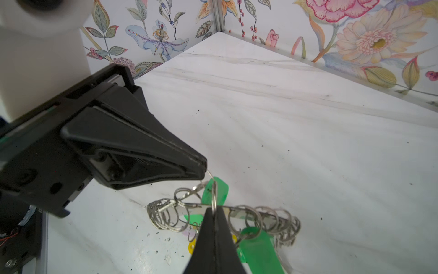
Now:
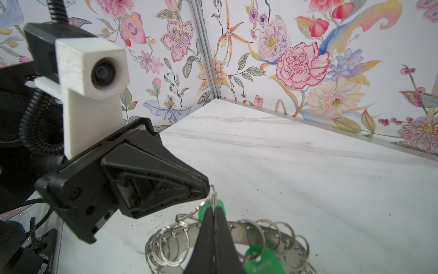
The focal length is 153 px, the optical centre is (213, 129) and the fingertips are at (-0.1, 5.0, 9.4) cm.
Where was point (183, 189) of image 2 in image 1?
[176, 168]
